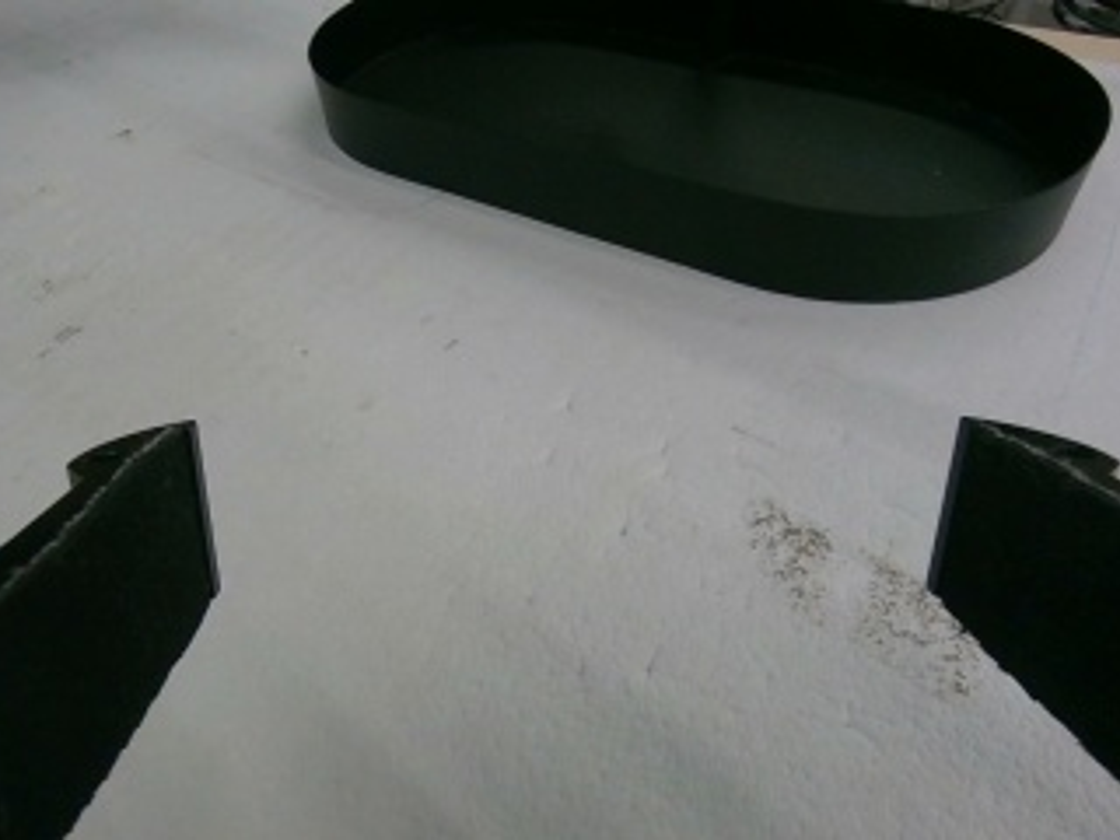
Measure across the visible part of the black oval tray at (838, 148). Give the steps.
Actual span ≈ 25.2 cm
Edge pixels: (344, 150), (1097, 150)
Apparent span = 1097 − 344 = 753 px
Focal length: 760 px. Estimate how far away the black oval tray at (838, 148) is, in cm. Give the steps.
Depth = focal length × actual span / apparent span = 760 × 25.2 / 753 = 25.4 cm
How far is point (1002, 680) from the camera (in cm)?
14.3
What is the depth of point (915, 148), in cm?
27.4
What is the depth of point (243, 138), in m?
0.327
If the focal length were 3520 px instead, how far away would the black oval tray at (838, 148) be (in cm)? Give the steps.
Depth = focal length × actual span / apparent span = 3520 × 25.2 / 753 = 117.8 cm
